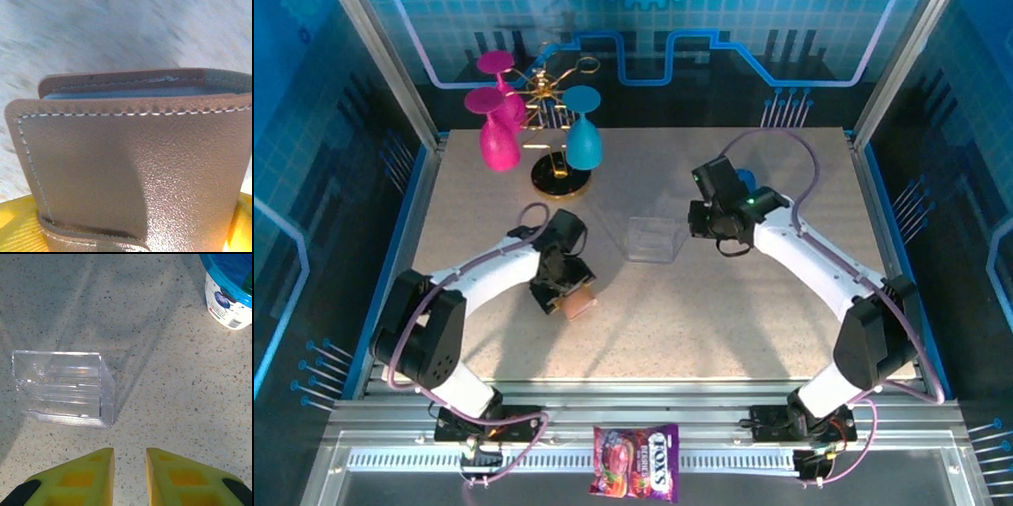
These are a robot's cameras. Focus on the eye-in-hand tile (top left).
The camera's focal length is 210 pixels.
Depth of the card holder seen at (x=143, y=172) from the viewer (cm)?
6.1 cm
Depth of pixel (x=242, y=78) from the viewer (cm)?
6.5 cm
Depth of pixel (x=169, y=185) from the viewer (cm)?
6.2 cm
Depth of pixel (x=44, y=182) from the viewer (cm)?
6.6 cm
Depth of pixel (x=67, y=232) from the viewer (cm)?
7.3 cm
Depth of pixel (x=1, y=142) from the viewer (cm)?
10.7 cm
